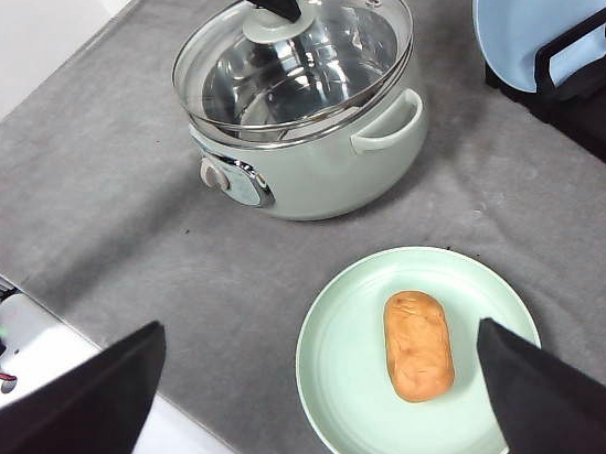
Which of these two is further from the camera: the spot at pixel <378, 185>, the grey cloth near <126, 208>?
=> grey cloth near <126, 208>
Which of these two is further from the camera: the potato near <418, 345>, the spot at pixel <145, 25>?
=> spot at pixel <145, 25>
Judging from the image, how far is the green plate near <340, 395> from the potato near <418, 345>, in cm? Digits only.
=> 8.6
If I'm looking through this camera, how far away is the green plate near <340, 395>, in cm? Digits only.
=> 42.8
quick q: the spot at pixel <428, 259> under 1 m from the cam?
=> yes
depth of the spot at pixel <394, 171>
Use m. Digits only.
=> 0.482
